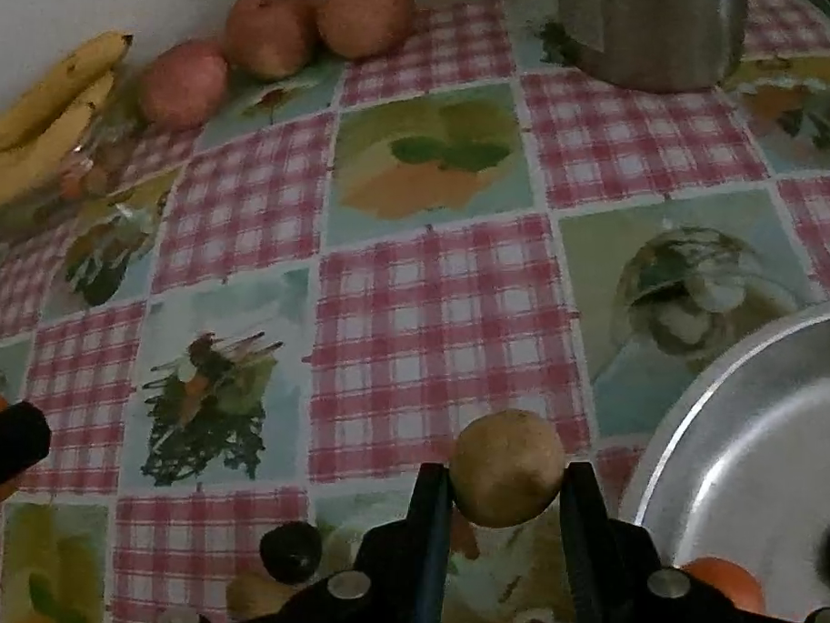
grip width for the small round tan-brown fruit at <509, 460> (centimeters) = 2.4
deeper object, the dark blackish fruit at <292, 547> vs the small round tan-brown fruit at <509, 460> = dark blackish fruit
